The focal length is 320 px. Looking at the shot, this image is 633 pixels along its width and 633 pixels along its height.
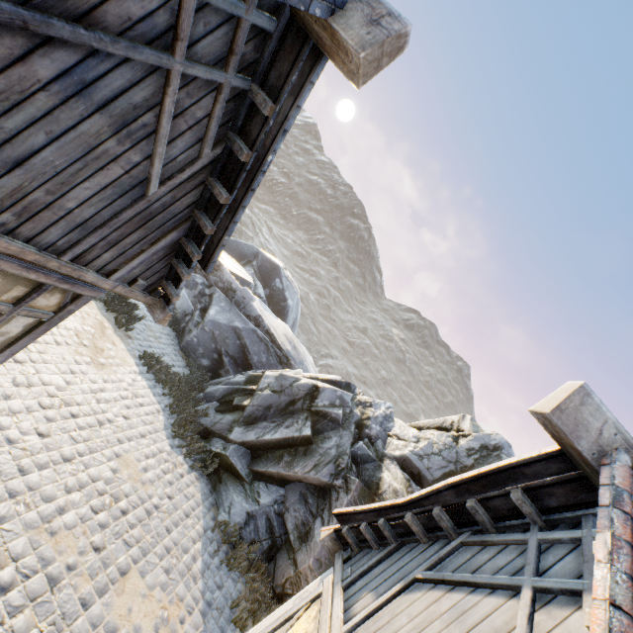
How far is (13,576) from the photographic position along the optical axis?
3.73m

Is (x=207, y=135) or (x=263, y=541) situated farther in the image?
(x=263, y=541)

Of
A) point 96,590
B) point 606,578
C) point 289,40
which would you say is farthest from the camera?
point 96,590

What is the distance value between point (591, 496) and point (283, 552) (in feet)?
25.6

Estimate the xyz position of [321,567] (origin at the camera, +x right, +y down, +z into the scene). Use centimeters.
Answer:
(13, 581, 734)

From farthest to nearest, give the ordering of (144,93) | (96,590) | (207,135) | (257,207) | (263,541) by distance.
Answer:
(257,207), (263,541), (96,590), (207,135), (144,93)

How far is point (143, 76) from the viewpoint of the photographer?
6.77 feet

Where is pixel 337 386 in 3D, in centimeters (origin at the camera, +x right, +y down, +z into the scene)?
(75, 246, 1119)

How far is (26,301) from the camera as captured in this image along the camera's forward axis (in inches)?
114

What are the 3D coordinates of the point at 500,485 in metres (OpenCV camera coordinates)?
(1.59, 1.45, 2.72)

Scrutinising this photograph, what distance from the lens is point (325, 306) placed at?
62406mm

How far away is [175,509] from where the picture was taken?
6.64 m

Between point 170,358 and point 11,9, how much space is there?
1052 cm

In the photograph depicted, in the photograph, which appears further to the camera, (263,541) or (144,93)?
(263,541)

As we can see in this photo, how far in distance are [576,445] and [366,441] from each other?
8148 mm

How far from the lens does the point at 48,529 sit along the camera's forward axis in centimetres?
436

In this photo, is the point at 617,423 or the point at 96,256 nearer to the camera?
the point at 617,423

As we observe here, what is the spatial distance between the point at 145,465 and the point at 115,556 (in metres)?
1.94

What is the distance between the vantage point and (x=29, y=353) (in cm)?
595

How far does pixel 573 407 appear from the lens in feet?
7.22

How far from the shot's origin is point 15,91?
1.75 m

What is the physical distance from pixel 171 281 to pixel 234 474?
21.8 ft

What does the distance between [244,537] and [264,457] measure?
1.91 m
